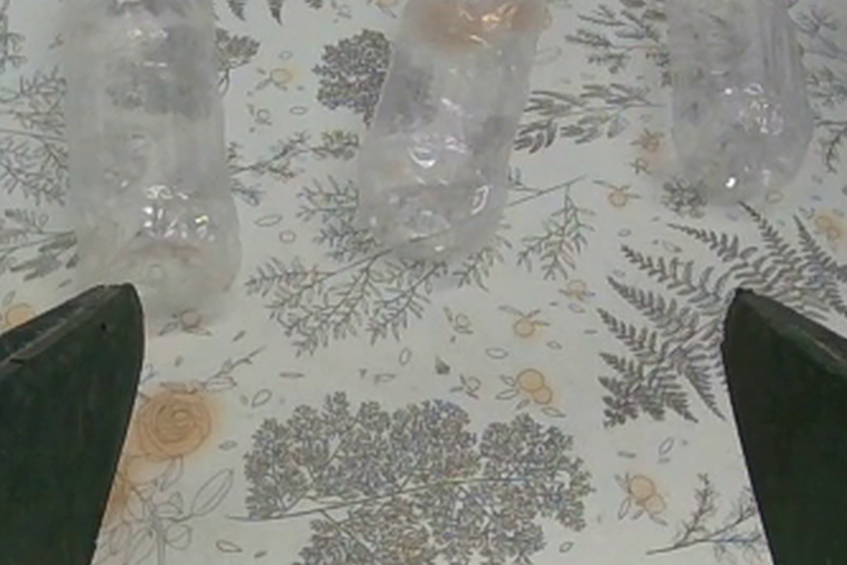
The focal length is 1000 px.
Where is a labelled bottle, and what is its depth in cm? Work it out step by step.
Pixel: (743, 120)
Endpoints: (670, 52), (792, 29)
Span in pixels = √((792 - 670)² + (52 - 29)²) = 124 px
Physical span ≈ 6.4 cm
Distance from the camera = focal length · physical span / span in pixels = 1000 · 6.4 / 124 = 51.6 cm
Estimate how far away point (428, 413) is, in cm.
39.1
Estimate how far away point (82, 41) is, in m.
0.46
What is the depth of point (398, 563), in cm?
35.6
